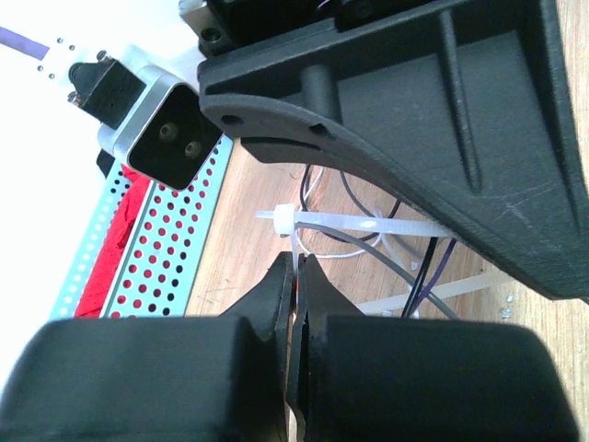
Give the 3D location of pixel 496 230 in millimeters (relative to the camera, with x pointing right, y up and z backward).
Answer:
(51, -2, -90)

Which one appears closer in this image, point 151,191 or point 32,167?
point 151,191

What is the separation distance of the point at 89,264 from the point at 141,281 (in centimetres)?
19.8

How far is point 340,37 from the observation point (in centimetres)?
9.8

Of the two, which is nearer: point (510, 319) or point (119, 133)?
point (119, 133)

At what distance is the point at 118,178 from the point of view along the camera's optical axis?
1.763ft

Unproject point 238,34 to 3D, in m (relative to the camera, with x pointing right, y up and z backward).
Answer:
(-0.017, 0.057, -0.109)

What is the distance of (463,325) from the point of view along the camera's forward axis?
0.03 metres

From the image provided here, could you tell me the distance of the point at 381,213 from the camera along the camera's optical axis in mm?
244

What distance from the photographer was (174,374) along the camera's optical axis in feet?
0.10

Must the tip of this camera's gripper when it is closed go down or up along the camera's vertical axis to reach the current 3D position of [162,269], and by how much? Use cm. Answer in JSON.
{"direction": "down", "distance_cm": 3.0}

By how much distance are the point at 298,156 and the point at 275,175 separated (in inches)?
8.89

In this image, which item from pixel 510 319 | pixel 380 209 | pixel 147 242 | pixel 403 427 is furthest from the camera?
pixel 147 242

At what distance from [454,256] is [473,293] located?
0.075ft

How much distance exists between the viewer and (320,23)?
10.2cm

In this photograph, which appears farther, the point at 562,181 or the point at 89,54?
the point at 89,54

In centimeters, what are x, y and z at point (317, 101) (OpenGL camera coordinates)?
(0.7, 3.5, -10.3)

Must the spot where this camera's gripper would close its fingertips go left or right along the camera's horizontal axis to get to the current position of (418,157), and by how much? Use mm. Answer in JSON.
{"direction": "right", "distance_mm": 40}

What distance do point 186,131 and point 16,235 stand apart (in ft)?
1.56

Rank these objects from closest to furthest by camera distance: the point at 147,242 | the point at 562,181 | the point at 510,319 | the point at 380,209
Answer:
the point at 562,181, the point at 510,319, the point at 380,209, the point at 147,242

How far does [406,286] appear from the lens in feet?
0.68

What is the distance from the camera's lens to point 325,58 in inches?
4.03

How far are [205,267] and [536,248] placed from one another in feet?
1.11

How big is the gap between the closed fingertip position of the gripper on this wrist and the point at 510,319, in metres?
0.11

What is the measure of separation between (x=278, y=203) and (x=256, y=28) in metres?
0.23

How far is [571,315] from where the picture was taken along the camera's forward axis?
0.486ft

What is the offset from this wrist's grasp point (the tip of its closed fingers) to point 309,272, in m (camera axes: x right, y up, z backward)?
(0.011, 0.002, 0.033)
